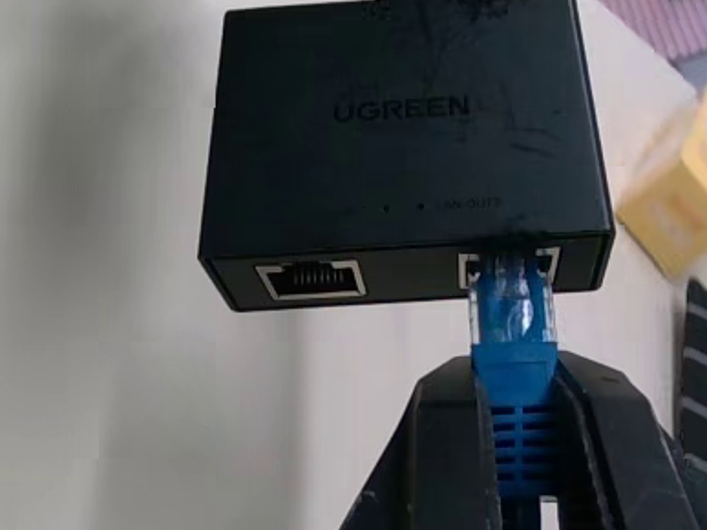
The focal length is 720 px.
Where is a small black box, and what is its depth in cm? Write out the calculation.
Position in the image: (402, 137)
Endpoints: (210, 160), (595, 138)
Size in pixels = √((595 - 210)² + (160 - 138)²) = 386 px
Physical size ≈ 6.1 cm
Distance = focal length × physical size / size in pixels = 720 × 6.1 / 386 = 11.4 cm
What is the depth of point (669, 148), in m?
0.48
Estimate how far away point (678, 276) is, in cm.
49.0
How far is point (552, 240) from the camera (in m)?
0.10
